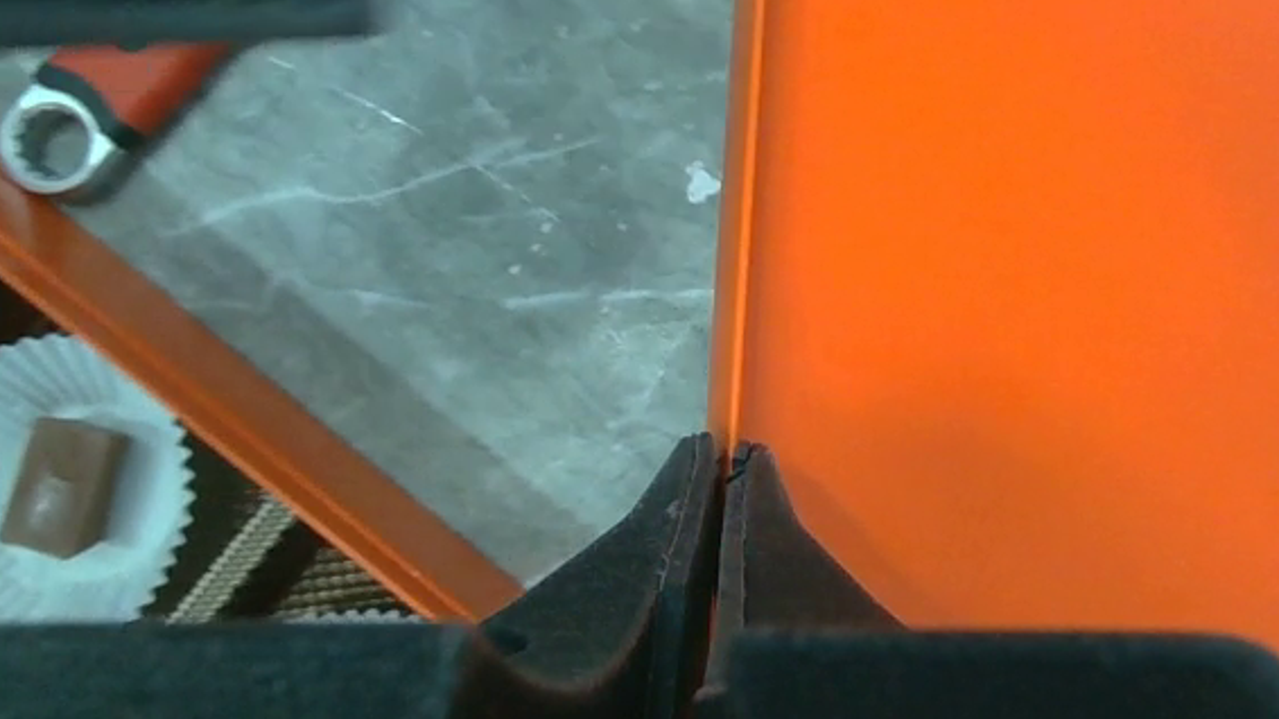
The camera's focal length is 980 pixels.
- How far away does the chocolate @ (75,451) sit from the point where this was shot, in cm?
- 26.8 cm.
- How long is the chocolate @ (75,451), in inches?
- 1.4 in.
